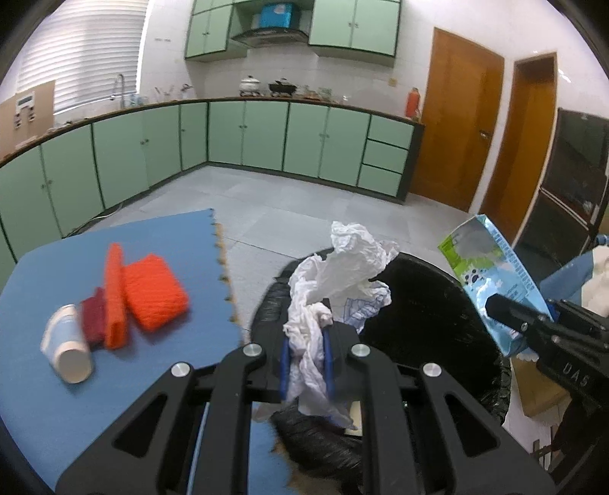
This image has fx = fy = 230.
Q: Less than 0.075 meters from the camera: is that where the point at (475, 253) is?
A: No
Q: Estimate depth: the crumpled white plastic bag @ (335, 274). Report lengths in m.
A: 0.10 meters
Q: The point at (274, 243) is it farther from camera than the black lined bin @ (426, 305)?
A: Yes
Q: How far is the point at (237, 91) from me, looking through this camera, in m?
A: 2.27 meters
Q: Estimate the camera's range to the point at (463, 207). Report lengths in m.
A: 2.27 meters
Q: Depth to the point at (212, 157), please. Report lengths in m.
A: 2.29 meters
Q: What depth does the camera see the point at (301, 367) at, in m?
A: 0.08 meters
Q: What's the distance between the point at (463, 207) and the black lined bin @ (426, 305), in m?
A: 2.60 meters
